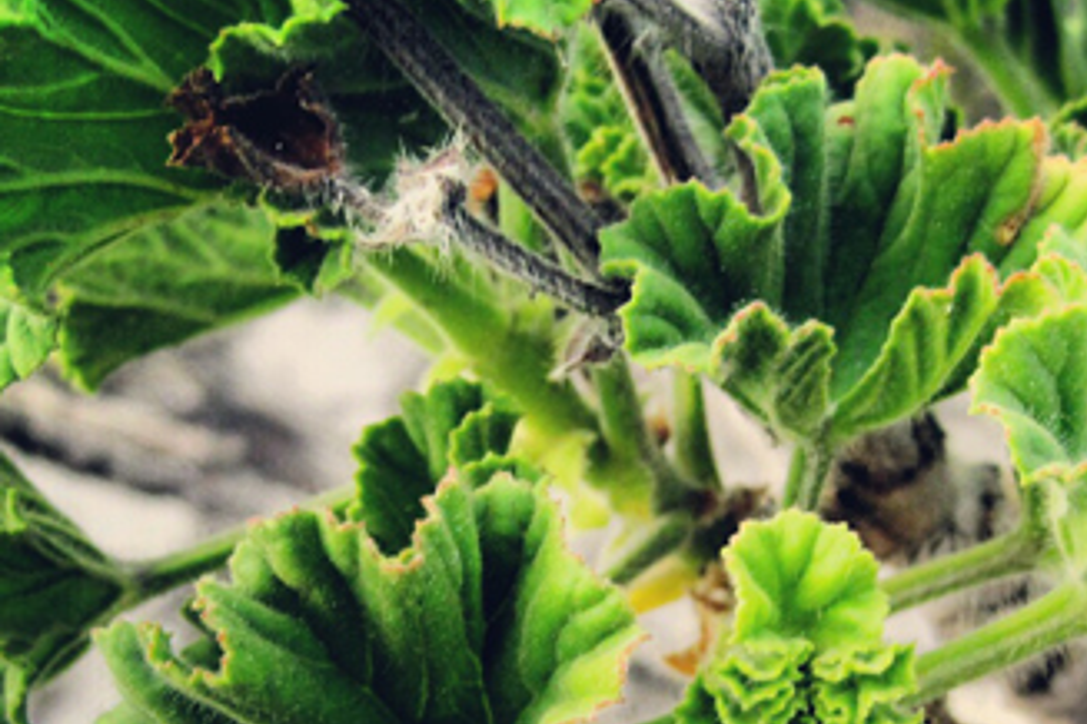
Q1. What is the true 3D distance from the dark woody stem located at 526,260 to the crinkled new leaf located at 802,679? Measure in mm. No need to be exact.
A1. approx. 45 mm

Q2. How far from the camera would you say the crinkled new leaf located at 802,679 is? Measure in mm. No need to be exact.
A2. approx. 203 mm

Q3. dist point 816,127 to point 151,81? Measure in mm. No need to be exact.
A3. approx. 61 mm

